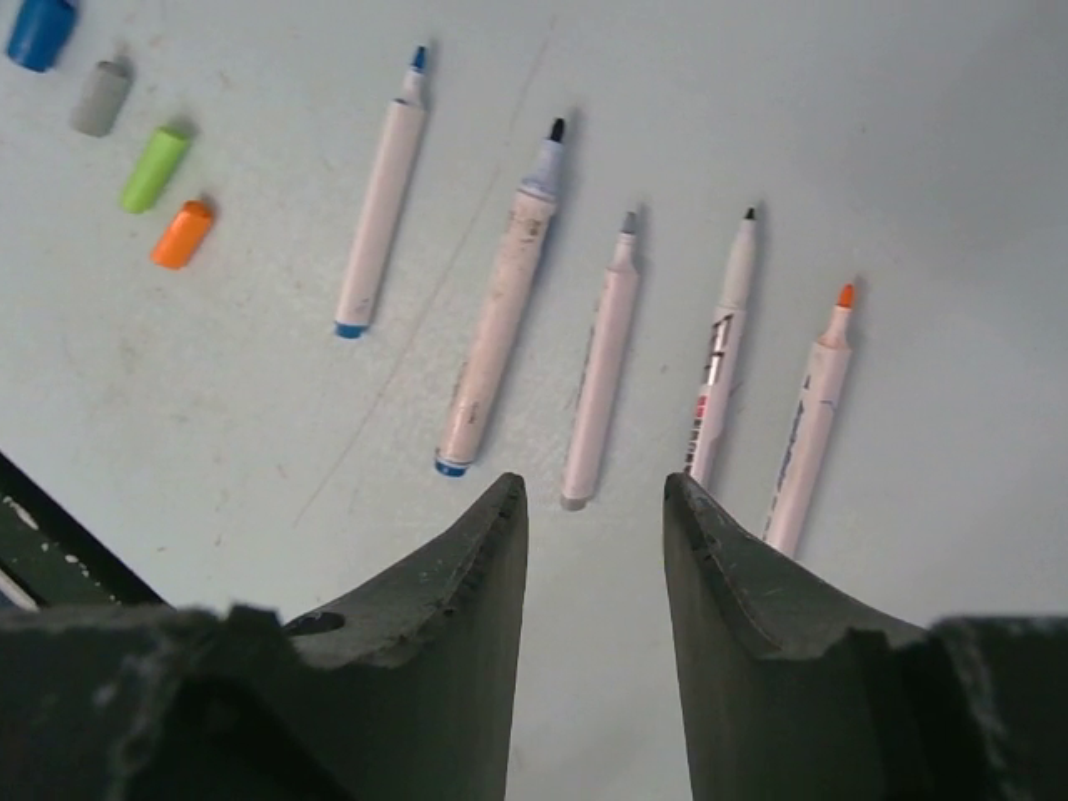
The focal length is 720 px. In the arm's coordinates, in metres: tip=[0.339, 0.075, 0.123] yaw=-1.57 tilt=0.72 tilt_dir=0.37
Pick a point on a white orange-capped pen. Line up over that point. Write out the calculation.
White orange-capped pen: pixel (828, 359)
Going straight down, the gripper lands at: (693, 382)
Error right in the picture: about 0.045 m
Error up in the picture: about 0.011 m
Picture right, in the arm's axes = (cos(yaw), sin(yaw)) = (cos(-1.57), sin(-1.57)) = (0.001, -1.000)
Picture up, in the arm's axes = (-sin(yaw), cos(yaw)) = (1.000, 0.001)
Move = error right * picture right + error up * picture up = 0.045 * (0.001, -1.000) + 0.011 * (1.000, 0.001) = (0.011, -0.045) m
Goal = tip + move = (0.339, 0.075) + (0.011, -0.045) = (0.350, 0.030) m
Distance to move = sqrt(0.011^2 + (-0.045)^2) = 0.046 m
Lined up to begin with (within 0.02 m)? 0.046 >= 0.02, so no
